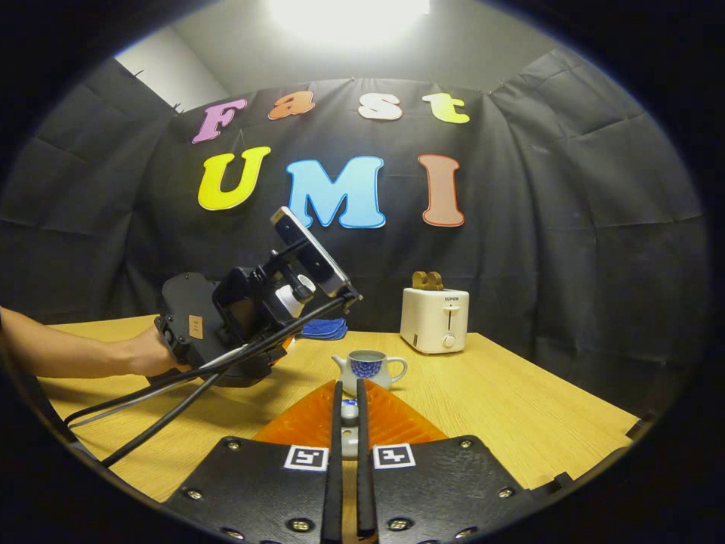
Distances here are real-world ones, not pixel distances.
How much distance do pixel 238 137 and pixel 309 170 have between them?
454 millimetres

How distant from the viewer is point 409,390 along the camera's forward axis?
0.322m

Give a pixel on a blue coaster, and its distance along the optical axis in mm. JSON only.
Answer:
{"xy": [322, 329], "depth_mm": 656}

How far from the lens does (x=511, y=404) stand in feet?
0.747

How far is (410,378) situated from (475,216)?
2.153 feet

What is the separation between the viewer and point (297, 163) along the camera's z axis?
31.53 inches

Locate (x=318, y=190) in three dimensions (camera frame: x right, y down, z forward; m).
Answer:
(-0.149, -0.325, 0.782)

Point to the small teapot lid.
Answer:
[348,435]

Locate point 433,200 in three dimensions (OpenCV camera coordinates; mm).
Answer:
(247, -276, 765)

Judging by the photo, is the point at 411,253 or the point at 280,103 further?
the point at 280,103

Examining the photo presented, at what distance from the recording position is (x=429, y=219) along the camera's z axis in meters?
0.761

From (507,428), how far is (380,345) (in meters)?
0.434

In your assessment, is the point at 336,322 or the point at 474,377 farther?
the point at 336,322

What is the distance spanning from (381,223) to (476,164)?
1.591ft

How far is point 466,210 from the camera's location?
76.0 cm

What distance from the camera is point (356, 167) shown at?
2.580ft

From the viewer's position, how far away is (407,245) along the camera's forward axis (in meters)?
0.762

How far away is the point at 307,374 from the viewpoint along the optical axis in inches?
14.85

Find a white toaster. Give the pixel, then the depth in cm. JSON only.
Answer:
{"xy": [433, 321], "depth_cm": 50.0}

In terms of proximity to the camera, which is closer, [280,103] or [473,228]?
[473,228]

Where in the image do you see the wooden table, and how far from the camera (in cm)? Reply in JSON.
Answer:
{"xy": [522, 408], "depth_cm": 21.0}
